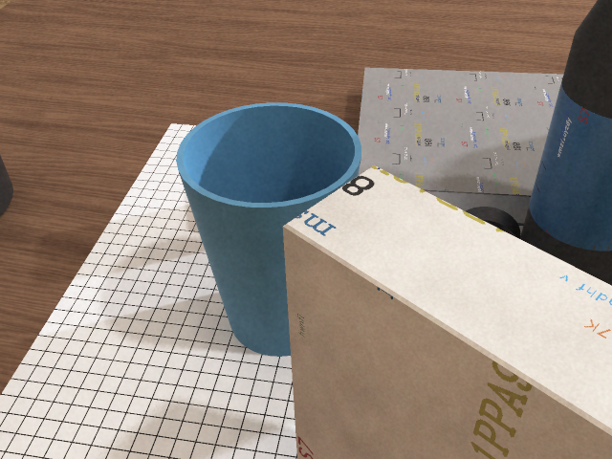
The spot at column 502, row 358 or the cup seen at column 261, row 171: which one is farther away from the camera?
the cup seen at column 261, row 171
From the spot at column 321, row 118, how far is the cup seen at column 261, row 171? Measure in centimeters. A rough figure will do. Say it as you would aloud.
five centimetres
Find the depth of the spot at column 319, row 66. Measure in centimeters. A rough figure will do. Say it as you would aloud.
fifty-seven centimetres
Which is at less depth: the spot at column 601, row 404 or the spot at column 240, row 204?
the spot at column 601, row 404
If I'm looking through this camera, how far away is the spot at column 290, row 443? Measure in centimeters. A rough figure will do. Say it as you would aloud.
twenty-nine centimetres
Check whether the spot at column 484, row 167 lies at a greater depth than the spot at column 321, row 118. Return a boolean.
true
